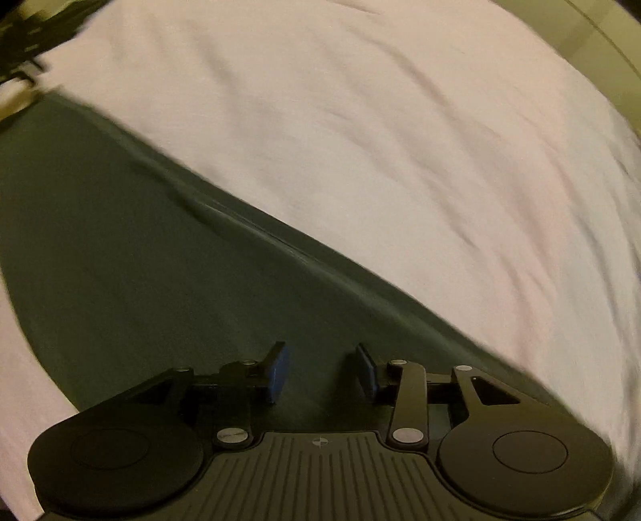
Could you estimate how far pixel 492,102 is from the camera?
A. 0.259m
B. 0.167m
A. 0.259m

Is pixel 424,38 further away from the camera than pixel 239,419?
A. Yes
B. No
A. Yes

Check which of pixel 390,66 and pixel 293,333 is farther from the camera.
A. pixel 390,66
B. pixel 293,333
A. pixel 390,66

So how far away from us is pixel 227,404 in this picture?
A. 0.126m
B. 0.229m
C. 0.416m
D. 0.069m
D. 0.069m

